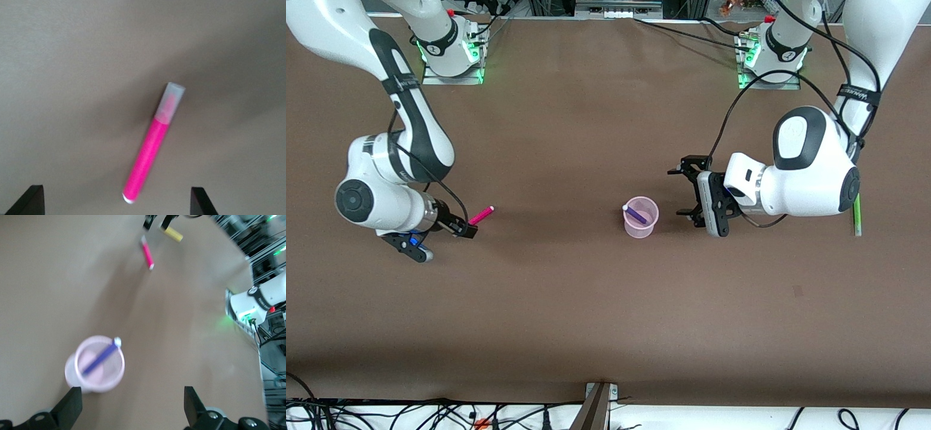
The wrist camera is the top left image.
Q1. How far across, left or right, is the magenta pen near <152, 145> from the jaws, in centimeters?
A1. 2.7 cm right

Q2. Along the gripper's own up/down axis, how far is the magenta pen near <152, 145> from the gripper's pointing line, in centimeters?
A2. 1.0 cm up

Q3. Does the TCP fall short of the magenta pen near <152, 145> after 4 cm along its heading? Yes or no?
A3. yes

